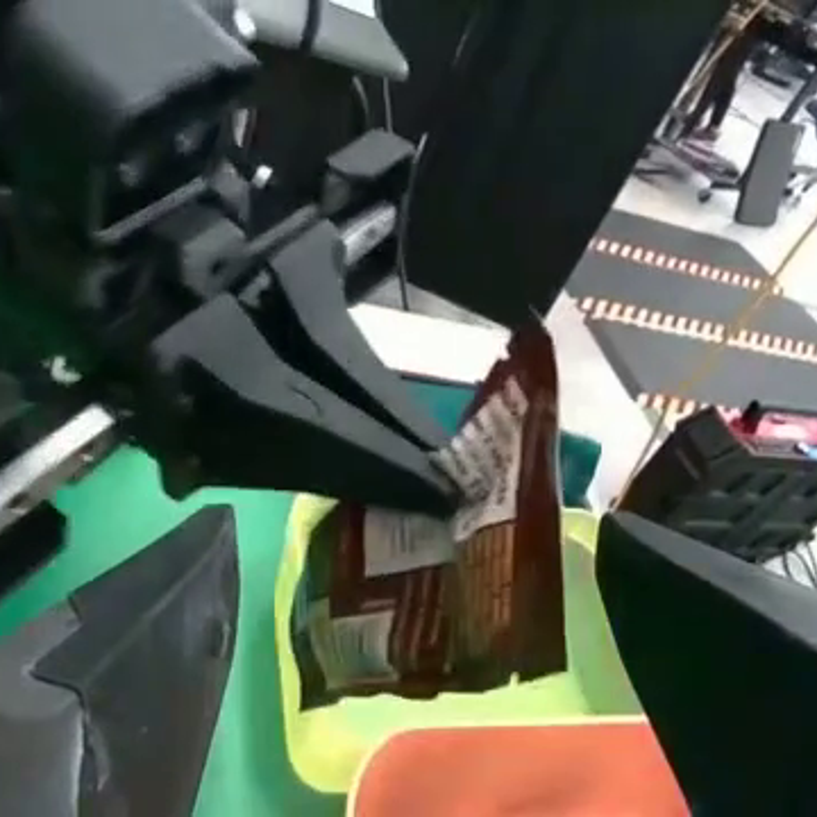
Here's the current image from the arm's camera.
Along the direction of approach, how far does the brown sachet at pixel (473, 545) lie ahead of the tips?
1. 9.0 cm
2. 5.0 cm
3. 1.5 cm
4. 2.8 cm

2. 5.0 cm

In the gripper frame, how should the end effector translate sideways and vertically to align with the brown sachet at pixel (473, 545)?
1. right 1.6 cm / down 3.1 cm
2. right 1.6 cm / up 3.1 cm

1. right 1.6 cm / down 3.1 cm

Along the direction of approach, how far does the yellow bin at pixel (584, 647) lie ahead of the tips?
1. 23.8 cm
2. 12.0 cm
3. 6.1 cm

1. 23.8 cm

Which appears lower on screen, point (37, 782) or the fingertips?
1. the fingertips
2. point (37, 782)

2. point (37, 782)

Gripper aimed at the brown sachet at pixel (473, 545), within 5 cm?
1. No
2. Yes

2. Yes

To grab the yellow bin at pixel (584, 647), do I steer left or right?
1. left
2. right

2. right

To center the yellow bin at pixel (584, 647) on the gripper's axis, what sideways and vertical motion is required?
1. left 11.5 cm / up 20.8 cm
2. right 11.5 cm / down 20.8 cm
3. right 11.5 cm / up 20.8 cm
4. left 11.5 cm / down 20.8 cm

2. right 11.5 cm / down 20.8 cm

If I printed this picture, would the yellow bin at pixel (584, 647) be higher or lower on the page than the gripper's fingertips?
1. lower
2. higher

1. lower

